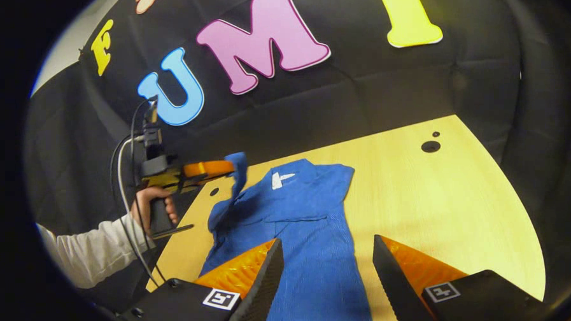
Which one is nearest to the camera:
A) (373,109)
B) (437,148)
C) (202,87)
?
(437,148)

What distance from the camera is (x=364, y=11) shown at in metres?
0.350

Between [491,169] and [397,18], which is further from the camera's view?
[397,18]

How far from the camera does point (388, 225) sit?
0.357 m

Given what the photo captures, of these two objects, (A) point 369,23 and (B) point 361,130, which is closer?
(A) point 369,23

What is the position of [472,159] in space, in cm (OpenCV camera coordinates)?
(45.6, -0.3, 34.7)

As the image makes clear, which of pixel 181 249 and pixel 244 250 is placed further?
pixel 181 249

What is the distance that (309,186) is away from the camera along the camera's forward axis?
58.0 cm

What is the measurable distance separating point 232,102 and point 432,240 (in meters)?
0.728

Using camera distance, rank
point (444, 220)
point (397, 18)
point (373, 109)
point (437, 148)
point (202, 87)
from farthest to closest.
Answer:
point (202, 87) > point (373, 109) > point (437, 148) > point (397, 18) > point (444, 220)

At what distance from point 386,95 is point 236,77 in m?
0.473

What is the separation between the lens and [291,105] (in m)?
0.636

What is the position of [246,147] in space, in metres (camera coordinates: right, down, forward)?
(-0.161, -0.060, 0.831)

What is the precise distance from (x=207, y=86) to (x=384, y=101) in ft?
1.958

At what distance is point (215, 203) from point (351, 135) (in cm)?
60.6

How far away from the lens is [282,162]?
2.610 feet

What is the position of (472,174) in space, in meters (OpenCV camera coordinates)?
(0.420, 0.037, 0.321)

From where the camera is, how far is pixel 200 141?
2.776 feet

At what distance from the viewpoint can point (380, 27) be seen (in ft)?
1.218

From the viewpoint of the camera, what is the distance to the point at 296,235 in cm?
43.6

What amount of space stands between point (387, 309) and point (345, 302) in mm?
73

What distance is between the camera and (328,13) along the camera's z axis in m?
0.381

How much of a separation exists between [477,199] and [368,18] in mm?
548
